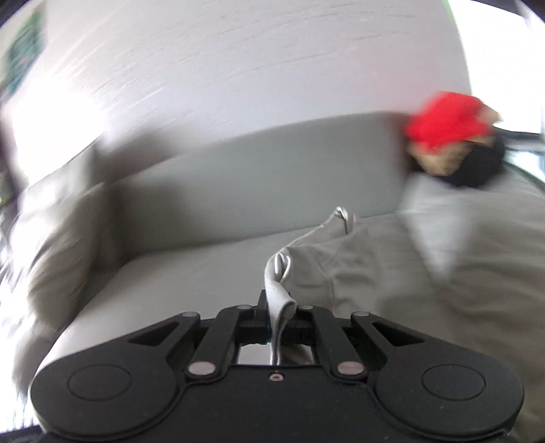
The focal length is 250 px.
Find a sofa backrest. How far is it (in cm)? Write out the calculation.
Position in the image: (275, 180)
Endpoints: (255, 133), (273, 233)
Size in the image = √((273 − 255)² + (233 − 133)²) = 102 px
True size ≈ 24.3 cm
Distance from the camera = focal length × true size ÷ size in the image = 250 × 24.3 ÷ 102 = 59.6 cm
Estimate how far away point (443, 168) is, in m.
0.414
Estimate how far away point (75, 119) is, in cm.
66.6
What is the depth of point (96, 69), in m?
0.567
